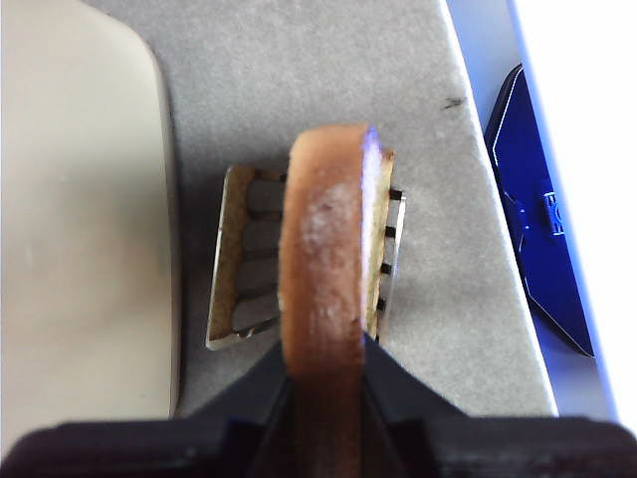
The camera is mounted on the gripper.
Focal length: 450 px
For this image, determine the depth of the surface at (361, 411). Approx. 0.096 metres.
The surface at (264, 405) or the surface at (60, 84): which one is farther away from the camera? The surface at (60, 84).
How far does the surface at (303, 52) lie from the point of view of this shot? Approx. 0.238 metres.
